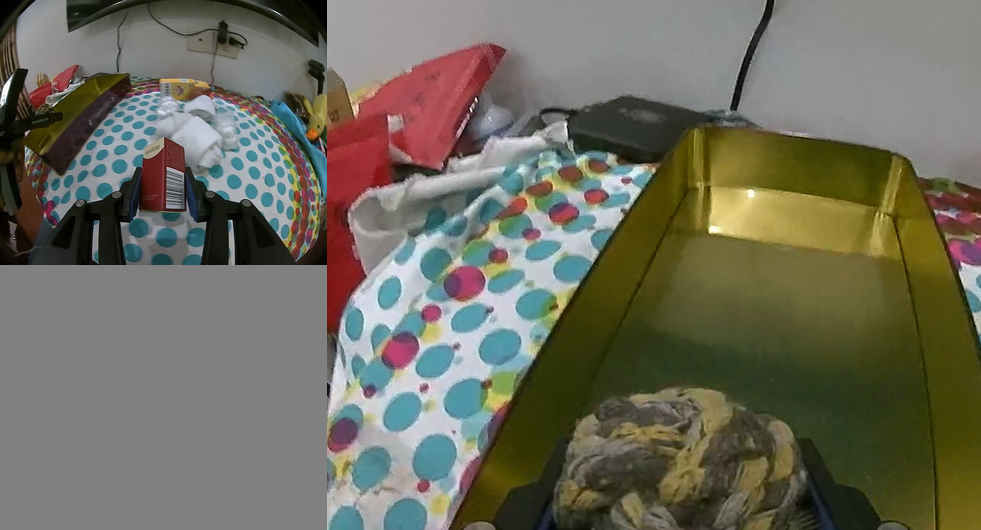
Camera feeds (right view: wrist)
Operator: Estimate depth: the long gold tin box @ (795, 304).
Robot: Its depth is about 23.0 cm.
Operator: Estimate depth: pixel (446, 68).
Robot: Its depth is about 45.8 cm.
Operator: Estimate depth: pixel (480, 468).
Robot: Its depth is about 11.2 cm.
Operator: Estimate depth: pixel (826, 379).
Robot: Its depth is about 18.9 cm.
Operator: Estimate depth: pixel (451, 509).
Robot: Its depth is about 14.8 cm.
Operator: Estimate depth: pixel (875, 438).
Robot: Its depth is about 16.1 cm.
